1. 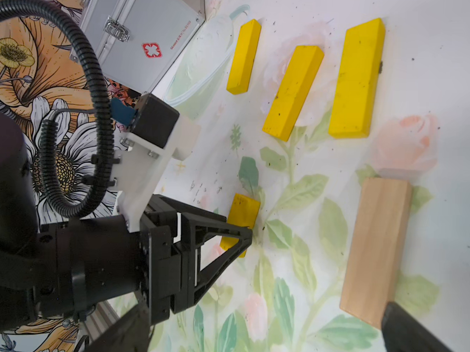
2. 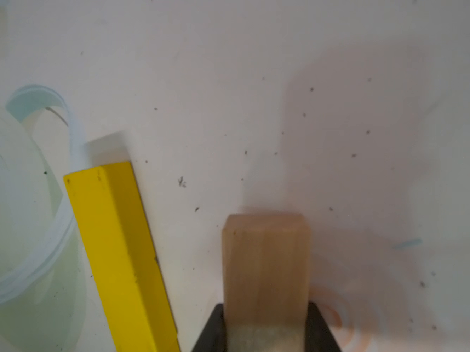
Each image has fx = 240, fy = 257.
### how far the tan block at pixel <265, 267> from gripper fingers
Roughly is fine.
3 centimeters

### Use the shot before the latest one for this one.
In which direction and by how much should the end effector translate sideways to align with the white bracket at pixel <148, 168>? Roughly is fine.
9 centimeters to the left

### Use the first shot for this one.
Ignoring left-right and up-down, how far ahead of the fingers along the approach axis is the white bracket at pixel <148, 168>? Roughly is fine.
11 centimeters

